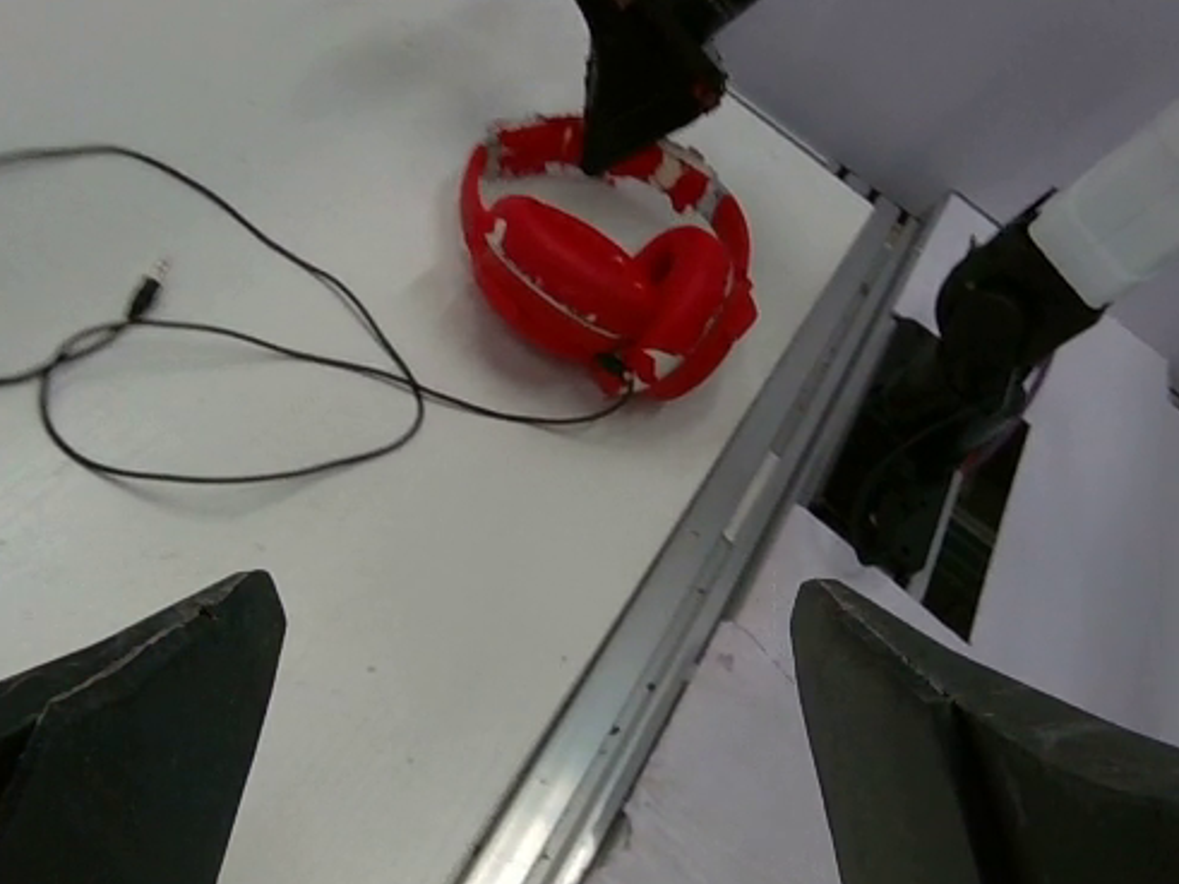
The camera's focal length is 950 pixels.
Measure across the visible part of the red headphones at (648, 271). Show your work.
Actual span ≈ 17.5 cm
Edge pixels: (472, 157), (744, 333)
Span in pixels = √((744 - 472)² + (333 - 157)²) = 324 px
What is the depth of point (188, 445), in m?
0.382
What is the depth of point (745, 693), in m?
0.426
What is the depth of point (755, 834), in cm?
39.0
